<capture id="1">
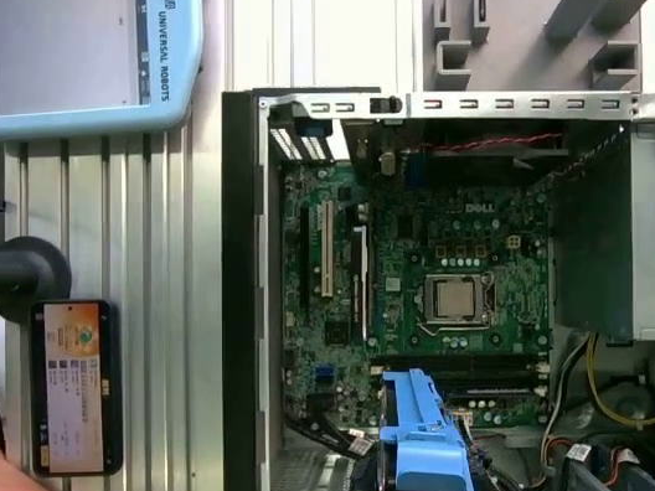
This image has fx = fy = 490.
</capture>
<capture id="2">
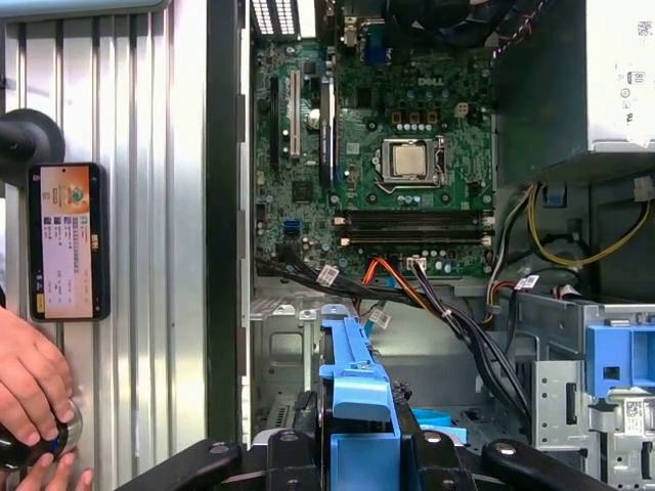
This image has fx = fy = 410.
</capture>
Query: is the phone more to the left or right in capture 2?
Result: Left
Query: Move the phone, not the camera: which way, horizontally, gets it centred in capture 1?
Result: Right
